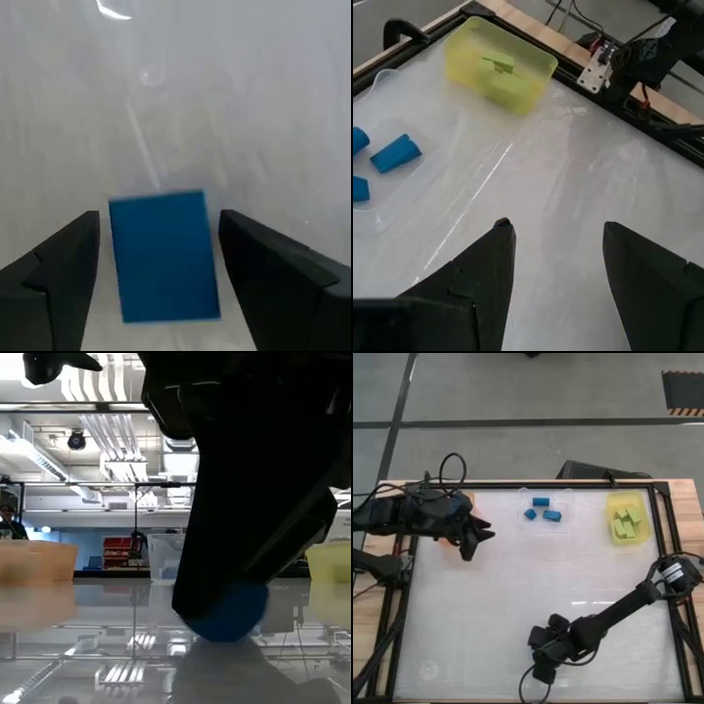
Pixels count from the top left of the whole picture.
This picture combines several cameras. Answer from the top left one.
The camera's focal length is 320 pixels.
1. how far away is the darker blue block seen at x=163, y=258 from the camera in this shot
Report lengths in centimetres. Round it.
About 9 cm.
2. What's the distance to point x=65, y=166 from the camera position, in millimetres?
About 119 mm.
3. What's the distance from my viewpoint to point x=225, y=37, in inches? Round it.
About 5 in.
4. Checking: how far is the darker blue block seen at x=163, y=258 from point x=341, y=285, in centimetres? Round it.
About 4 cm.
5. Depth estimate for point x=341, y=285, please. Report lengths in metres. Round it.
About 0.06 m.
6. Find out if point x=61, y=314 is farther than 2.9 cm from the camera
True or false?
True.
